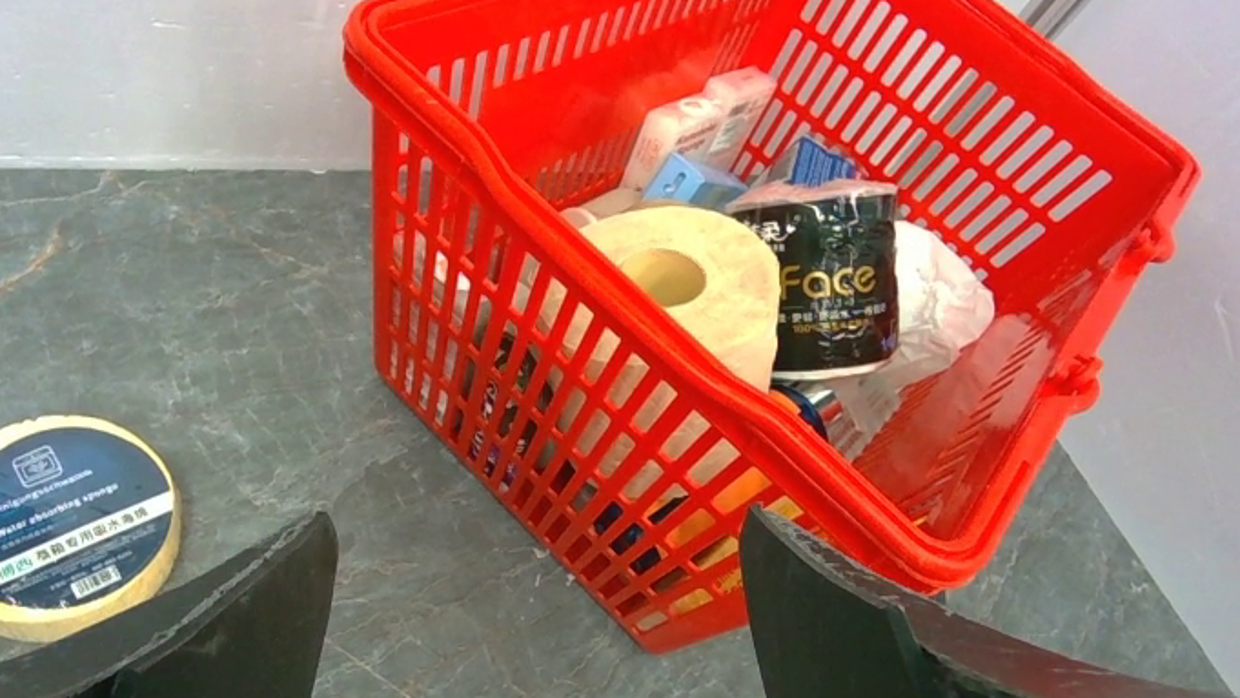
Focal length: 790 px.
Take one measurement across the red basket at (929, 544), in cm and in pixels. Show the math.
True span ~ 37.8 cm
Opposite edges: (376, 323), (1111, 323)
Span in the image = 1111 - 376 = 735 px
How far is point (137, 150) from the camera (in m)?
0.536
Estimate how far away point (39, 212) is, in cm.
50.0
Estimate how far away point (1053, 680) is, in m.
0.072
